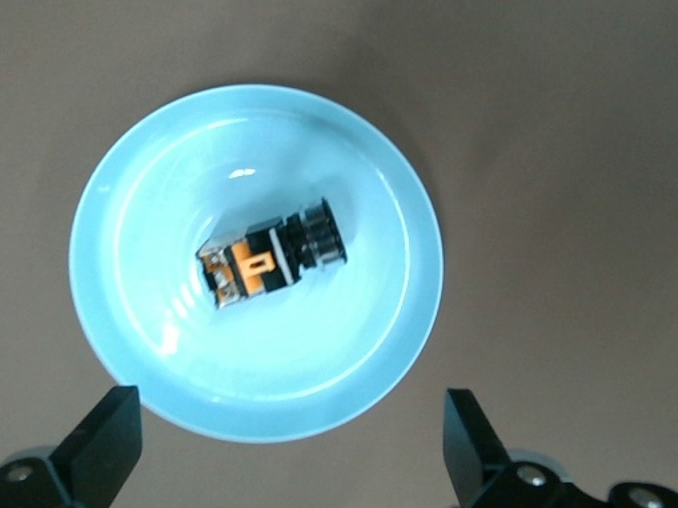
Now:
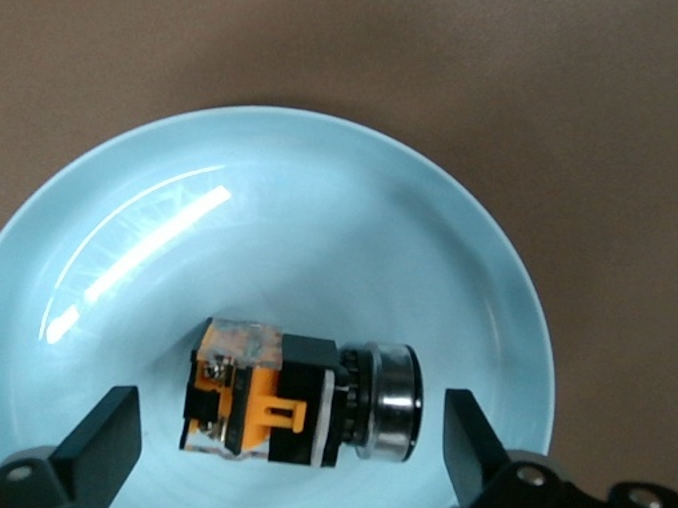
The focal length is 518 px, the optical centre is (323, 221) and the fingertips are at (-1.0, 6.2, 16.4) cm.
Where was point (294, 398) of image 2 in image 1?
[261, 253]
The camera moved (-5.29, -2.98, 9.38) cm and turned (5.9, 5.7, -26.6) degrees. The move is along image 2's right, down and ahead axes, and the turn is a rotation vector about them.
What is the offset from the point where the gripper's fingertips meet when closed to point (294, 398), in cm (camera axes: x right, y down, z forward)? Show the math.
Match in image 1: (261, 253)
Lens distortion: small
Without the rotation = (261, 253) rotated by (-5.9, -5.7, 26.6) degrees = (189, 262)
Disparity in y = 262 - 398 = -136 px
Pixels from centre = 262 - 221 = 41 px
Depth = (focal length * move down - pixels from centre * move ahead) / disparity = (518 * (-2.98) - 41 * 9.38) / (-136) = (-1543.64 - 384.58) / (-136) = -1928.22 / (-136) = 14.2 cm
Right of the camera = (x - centre x) * depth / focal length = (294 - 323) * 14.2 / 518 = -0.8 cm
Down from the camera = (y - centre y) * depth / focal length = (398 - 221) * 14.2 / 518 = 4.9 cm
From the fingertips = (right, down, depth) - fingertips = (-0.8, 4.9, 14.2) - (-1.0, 6.2, 16.4) = (0.2, -1.3, -2.2) cm
Between the fingers? maybe
